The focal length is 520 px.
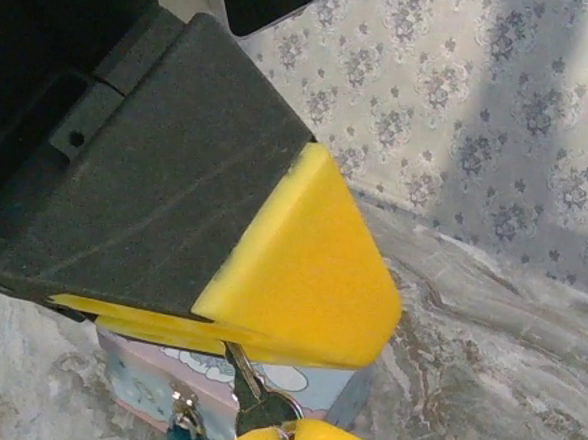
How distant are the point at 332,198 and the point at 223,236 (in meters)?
0.020

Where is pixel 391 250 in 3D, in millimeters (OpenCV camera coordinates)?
(112, 35, 605)

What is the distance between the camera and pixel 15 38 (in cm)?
8.8

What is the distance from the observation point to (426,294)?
0.532 meters

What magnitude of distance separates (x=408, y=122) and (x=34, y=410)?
1.671 ft

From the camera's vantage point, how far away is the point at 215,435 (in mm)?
327

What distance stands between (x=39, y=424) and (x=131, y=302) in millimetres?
355

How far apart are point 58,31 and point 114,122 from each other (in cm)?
1.9

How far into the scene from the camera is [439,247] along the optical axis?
0.614 meters

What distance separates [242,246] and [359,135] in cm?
64.3

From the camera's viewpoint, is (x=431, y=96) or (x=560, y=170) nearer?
(x=560, y=170)

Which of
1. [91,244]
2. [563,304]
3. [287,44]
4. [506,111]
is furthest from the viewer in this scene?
[287,44]

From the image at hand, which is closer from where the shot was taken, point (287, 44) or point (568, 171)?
point (568, 171)

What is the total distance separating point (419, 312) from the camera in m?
0.505

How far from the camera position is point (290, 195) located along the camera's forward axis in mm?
86

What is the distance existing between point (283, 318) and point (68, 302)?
0.126 feet

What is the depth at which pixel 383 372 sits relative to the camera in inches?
17.00

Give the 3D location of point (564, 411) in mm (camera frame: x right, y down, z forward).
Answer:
(215, 152, 405)

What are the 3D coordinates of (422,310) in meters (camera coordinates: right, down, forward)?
(0.126, 0.089, 0.510)

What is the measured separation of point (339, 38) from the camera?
68.4cm

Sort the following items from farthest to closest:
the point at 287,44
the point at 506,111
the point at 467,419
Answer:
the point at 287,44, the point at 506,111, the point at 467,419

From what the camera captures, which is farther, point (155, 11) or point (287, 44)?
point (287, 44)

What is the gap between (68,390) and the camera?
39.6cm
